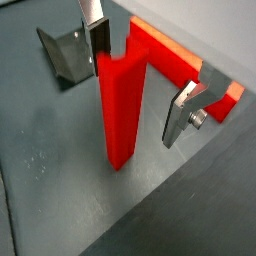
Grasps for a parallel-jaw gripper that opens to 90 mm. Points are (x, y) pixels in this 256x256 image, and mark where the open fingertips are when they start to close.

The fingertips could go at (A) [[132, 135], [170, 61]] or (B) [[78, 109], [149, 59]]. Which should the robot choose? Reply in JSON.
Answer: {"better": "B", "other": "slips"}

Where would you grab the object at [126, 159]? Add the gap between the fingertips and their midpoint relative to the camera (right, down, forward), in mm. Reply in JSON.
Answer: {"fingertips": [[87, 81], [158, 100]], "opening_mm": 70, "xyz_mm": [-3, -26, 149]}

